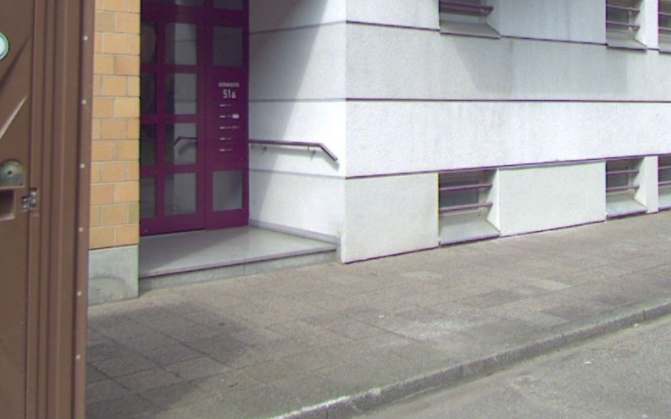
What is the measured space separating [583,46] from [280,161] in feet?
13.2

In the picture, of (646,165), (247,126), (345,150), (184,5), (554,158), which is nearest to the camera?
(345,150)

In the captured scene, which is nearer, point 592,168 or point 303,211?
point 303,211

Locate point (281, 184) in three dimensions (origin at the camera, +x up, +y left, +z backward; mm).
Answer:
(247, 531, -8439)

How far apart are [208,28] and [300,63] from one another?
1.05 metres

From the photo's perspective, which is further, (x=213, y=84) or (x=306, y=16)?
(x=213, y=84)

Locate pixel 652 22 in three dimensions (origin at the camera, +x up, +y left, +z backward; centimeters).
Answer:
(236, -418, -1071)

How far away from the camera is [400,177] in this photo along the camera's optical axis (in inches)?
316

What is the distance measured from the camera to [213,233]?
8.52 metres

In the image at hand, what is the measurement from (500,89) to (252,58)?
8.70 ft

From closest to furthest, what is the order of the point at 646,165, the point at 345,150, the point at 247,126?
the point at 345,150, the point at 247,126, the point at 646,165

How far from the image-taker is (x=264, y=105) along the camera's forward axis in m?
8.55

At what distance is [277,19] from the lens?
8288 mm

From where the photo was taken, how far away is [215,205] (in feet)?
31.0

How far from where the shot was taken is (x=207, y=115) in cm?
847

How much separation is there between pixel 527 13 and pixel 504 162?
164 cm

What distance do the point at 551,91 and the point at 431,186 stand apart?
85.1 inches

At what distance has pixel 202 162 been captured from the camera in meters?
8.47

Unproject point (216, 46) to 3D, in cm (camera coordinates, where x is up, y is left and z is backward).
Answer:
(174, 132, -929)

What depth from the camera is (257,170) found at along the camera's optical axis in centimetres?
876

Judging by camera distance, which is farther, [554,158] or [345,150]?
[554,158]

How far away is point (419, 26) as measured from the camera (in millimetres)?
8019

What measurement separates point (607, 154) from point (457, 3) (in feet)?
9.71
